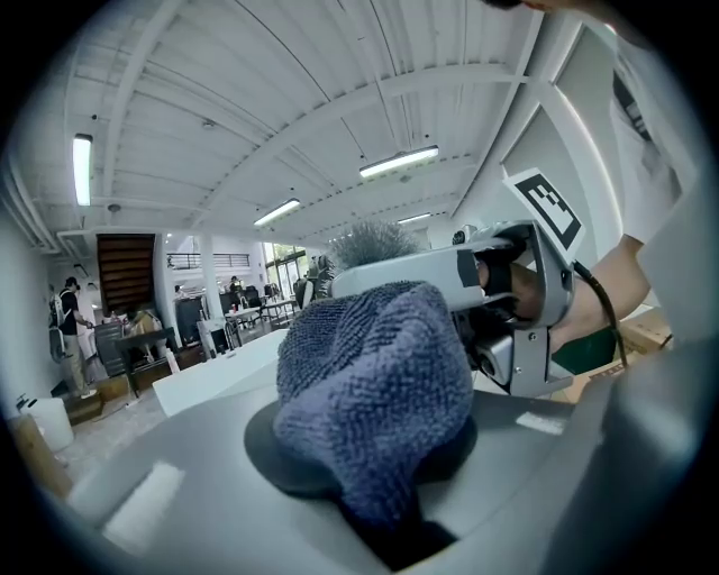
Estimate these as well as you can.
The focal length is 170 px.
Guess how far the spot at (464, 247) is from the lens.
10.8 centimetres.
